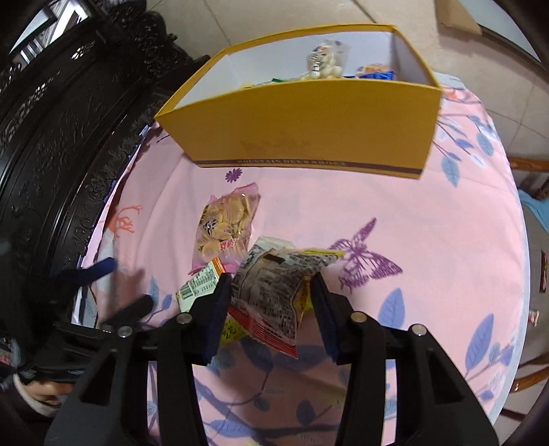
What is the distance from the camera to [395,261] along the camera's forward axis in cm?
17.5

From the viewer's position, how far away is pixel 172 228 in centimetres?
29.4

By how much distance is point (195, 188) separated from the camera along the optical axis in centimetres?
31.1

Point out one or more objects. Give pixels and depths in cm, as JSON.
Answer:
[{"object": "open yellow box", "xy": [308, 127], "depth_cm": 18.7}, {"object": "grey printed snack packet", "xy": [274, 284], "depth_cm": 12.2}, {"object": "pink leaf-print cloth", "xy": [429, 223], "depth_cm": 17.5}]

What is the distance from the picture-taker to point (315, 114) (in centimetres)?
16.9

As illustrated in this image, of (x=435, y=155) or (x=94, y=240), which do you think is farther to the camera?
(x=94, y=240)

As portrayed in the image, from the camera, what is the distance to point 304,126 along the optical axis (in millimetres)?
187

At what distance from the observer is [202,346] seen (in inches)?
2.54

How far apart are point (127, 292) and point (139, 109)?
42.1 cm

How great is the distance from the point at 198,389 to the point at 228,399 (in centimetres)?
4.1

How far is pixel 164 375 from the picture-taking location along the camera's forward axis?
1.78 inches

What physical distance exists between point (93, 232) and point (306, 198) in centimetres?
40.5

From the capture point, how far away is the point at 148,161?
1.375 ft

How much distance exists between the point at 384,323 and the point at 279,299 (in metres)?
0.113

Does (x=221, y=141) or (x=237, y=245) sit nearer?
(x=237, y=245)

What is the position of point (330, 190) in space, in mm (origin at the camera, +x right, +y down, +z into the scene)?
(65, -38, 230)

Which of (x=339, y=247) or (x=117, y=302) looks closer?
(x=339, y=247)

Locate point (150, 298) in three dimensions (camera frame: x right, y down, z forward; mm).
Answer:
(-97, 59, 140)
